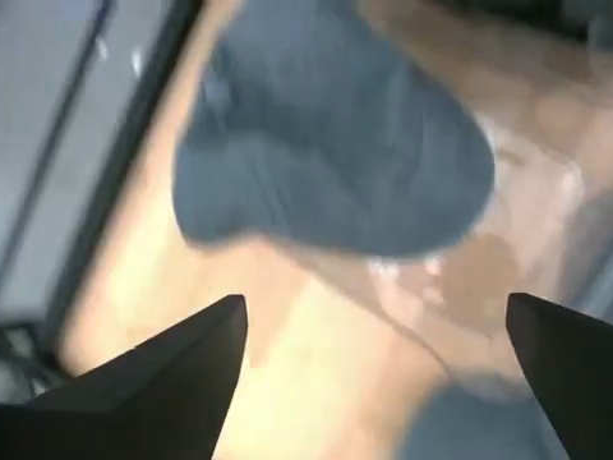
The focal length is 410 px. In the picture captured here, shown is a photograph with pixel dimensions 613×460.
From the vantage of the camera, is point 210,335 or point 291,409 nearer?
point 210,335

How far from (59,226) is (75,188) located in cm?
15.0

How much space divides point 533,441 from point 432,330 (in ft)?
0.328

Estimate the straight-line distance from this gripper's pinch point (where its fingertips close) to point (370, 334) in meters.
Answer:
0.237

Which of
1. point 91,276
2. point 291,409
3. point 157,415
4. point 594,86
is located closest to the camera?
point 157,415

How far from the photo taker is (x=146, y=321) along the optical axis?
16.03 inches

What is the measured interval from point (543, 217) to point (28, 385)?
497 millimetres

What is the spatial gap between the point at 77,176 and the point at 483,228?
1.496 meters

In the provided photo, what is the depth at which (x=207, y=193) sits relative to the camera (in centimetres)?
22.1

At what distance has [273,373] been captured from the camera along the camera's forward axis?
36.1 centimetres

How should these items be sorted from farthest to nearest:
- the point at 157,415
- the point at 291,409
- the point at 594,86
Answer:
the point at 291,409, the point at 594,86, the point at 157,415

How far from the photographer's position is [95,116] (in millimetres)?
1456

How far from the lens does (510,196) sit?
302 mm

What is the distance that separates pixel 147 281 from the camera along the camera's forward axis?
0.408 m

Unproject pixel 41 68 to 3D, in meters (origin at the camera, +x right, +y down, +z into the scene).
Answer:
(-0.956, -0.585, 1.555)

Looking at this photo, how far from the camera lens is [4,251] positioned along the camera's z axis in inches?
62.80

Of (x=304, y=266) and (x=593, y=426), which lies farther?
(x=304, y=266)

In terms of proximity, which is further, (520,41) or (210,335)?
(520,41)

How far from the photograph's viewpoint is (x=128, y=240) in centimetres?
41.7

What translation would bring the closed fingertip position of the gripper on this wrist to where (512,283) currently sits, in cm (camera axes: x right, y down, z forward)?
(13.7, 2.0, 19.1)

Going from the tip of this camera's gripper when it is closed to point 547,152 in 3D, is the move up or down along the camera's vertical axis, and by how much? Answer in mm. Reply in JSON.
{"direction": "up", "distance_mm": 78}

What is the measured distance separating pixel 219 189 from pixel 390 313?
0.181 m

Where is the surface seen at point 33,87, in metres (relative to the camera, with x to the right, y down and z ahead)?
(-0.988, -0.518, 1.563)

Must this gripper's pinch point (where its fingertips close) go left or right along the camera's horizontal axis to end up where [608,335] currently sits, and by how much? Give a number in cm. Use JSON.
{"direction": "right", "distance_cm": 3.9}

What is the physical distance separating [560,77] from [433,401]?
259mm

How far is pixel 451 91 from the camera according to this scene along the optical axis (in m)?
0.319

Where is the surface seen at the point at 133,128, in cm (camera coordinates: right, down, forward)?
(-16.2, -9.5, 39.9)
